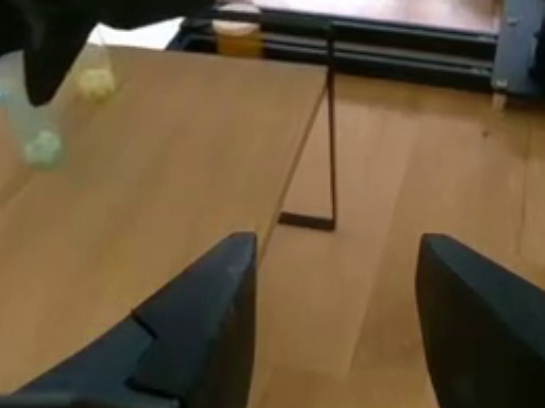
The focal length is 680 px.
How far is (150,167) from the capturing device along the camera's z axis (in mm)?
370

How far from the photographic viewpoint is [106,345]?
0.069m

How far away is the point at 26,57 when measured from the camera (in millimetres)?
324

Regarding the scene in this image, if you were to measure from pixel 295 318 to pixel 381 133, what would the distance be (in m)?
0.206

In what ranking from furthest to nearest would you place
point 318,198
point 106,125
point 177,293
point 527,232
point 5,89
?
point 318,198
point 527,232
point 106,125
point 5,89
point 177,293

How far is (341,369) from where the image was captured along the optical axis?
44.3 cm

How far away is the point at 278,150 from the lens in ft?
1.224

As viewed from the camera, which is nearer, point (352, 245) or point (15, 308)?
point (15, 308)

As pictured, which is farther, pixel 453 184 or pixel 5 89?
pixel 453 184

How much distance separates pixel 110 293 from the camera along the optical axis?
1.024ft

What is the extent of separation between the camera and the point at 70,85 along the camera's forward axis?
16.56 inches

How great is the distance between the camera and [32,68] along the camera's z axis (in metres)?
0.325

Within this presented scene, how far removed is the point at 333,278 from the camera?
1.614 feet

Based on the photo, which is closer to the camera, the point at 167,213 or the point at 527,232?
the point at 167,213

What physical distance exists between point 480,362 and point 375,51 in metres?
0.611

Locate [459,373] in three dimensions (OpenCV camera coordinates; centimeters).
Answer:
(2.4, 2.2, 8.9)

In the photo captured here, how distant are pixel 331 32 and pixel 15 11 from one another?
16.33 inches

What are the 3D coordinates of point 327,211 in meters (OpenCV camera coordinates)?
(0.043, 0.005, 0.534)

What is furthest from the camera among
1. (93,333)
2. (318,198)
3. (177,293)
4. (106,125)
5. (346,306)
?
(318,198)

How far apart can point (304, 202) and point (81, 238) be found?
23.7cm

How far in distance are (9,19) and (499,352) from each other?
1.028 ft

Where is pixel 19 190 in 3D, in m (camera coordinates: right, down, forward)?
(-0.134, -0.008, 0.362)

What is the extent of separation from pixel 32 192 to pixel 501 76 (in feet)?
1.383
